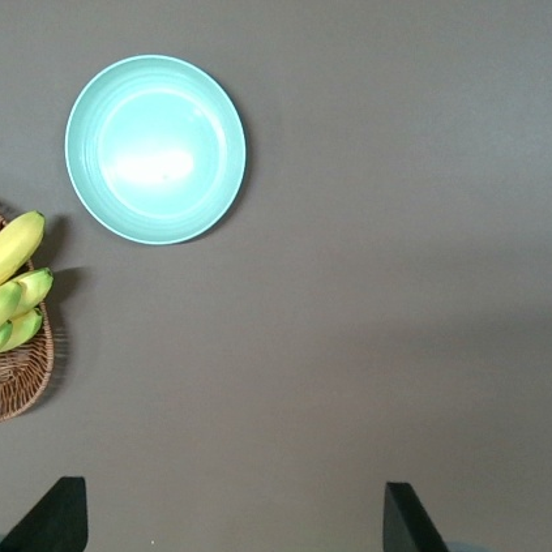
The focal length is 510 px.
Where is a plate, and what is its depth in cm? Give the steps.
Location: (154, 129)
Endpoints: (155, 55), (155, 243)
Size in the image = 243 - 55 = 188 px
Real size ≈ 19.7 cm
Depth = focal length * real size / size in the image = 510 * 19.7 / 188 = 53.4 cm
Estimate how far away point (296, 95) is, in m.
0.55
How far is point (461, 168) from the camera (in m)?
0.56
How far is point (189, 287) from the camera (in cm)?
60.5
